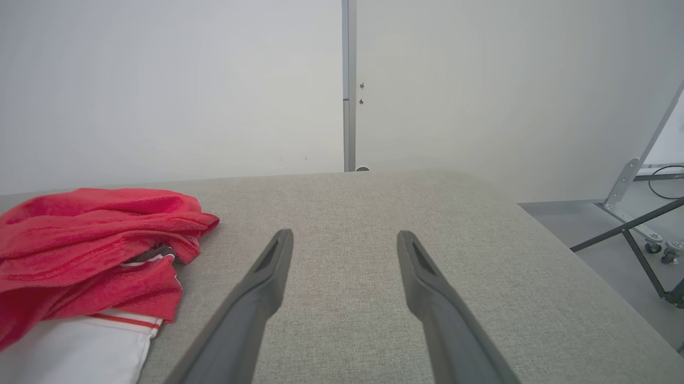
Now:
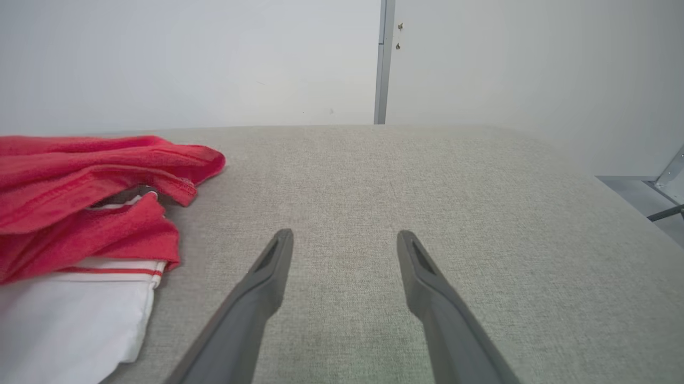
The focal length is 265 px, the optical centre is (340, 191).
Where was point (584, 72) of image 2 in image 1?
[525, 115]
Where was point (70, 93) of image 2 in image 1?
[61, 149]
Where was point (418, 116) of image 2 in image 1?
[384, 158]
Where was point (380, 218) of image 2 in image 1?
[335, 261]
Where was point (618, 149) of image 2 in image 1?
[566, 178]
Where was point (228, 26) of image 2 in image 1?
[211, 90]
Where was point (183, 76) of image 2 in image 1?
[168, 132]
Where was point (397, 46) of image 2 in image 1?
[361, 101]
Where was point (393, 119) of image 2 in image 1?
[362, 162]
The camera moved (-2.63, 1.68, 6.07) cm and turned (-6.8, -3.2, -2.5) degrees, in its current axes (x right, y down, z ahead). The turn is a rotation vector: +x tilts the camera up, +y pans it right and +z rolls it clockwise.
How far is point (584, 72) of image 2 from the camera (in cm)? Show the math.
Match in image 1: (525, 115)
Lens distortion: too large to triangulate
Depth by eye ≈ 66.2 cm
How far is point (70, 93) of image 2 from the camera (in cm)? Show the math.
Match in image 1: (61, 149)
Lens distortion: too large to triangulate
Depth by eye ≈ 56.1 cm
